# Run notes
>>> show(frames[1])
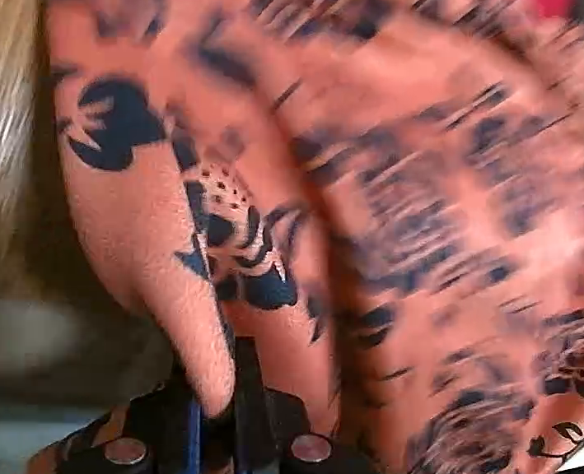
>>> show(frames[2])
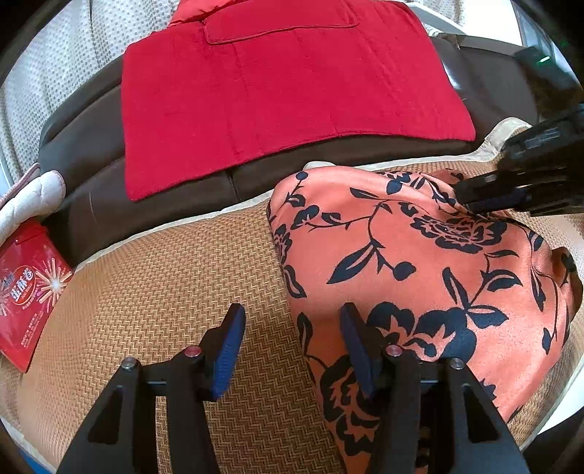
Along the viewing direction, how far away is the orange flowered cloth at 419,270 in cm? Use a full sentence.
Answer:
The camera sees the orange flowered cloth at 419,270 at a depth of 11.8cm.
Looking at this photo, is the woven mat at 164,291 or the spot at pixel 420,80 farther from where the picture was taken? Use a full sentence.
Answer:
Between the woven mat at 164,291 and the spot at pixel 420,80, the more distant from the lens is the spot at pixel 420,80.
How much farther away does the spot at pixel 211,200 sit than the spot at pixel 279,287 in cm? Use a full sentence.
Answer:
The spot at pixel 211,200 is more remote from the camera than the spot at pixel 279,287 by 21.5cm.
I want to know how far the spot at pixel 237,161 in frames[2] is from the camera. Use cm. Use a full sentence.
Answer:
The spot at pixel 237,161 in frames[2] has a depth from the camera of 41.2cm.
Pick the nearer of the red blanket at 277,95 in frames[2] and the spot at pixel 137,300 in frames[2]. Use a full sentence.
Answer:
Looking at the red blanket at 277,95 in frames[2] and the spot at pixel 137,300 in frames[2], the camera sits closer to the spot at pixel 137,300 in frames[2].
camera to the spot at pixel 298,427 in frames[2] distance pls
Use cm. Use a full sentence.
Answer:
The camera is separated from the spot at pixel 298,427 in frames[2] by 13.2cm.
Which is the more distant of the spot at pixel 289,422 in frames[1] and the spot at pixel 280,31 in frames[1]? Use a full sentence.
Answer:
From the camera's viewpoint, the farther of the spot at pixel 289,422 in frames[1] and the spot at pixel 280,31 in frames[1] is the spot at pixel 280,31 in frames[1].
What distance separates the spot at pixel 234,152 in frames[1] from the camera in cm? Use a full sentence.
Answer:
From where the picture was taken, the spot at pixel 234,152 in frames[1] is about 17.4cm away.
